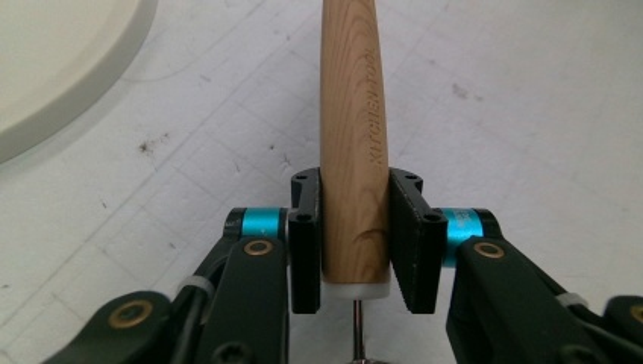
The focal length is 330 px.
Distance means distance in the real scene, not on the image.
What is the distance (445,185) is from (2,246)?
0.560ft

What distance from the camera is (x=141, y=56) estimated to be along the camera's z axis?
154 mm

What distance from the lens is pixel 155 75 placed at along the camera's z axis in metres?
0.150

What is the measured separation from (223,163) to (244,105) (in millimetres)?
30

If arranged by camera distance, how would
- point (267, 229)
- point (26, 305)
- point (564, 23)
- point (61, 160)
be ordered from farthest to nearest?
point (564, 23) > point (61, 160) > point (26, 305) > point (267, 229)

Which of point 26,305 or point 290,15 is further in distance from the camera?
point 290,15

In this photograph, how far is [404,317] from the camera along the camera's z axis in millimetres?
120

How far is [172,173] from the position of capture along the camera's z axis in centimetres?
13.3

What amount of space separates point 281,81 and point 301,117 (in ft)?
0.072

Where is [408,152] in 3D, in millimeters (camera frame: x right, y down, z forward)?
(39, -13, 146)

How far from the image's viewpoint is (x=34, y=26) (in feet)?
0.465

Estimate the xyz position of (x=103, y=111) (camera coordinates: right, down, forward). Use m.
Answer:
(-0.094, -0.030, 0.141)

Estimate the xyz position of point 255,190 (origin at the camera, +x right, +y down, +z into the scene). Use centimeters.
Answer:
(-2.7, 0.3, 13.4)

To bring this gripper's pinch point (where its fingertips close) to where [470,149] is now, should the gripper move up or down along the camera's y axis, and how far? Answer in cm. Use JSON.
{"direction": "up", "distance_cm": 2.2}

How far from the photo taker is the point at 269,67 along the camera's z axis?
15.7 centimetres

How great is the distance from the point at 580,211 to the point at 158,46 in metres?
0.207

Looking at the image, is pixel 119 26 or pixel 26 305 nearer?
pixel 26 305

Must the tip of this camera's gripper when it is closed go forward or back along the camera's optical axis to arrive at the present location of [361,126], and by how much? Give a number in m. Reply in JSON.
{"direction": "back", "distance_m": 0.028}

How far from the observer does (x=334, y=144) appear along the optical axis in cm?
8.7

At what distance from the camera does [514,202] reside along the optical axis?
0.142m

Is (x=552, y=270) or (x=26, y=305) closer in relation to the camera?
(x=26, y=305)

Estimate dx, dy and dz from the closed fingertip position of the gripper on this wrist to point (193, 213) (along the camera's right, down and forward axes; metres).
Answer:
(-0.060, 0.005, 0.014)

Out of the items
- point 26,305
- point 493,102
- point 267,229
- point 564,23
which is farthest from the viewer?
point 564,23

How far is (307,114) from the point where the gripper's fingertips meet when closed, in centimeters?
5.5

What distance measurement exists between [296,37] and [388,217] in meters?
0.119

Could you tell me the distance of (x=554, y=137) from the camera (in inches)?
6.16

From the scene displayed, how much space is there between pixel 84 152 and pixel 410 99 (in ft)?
0.472
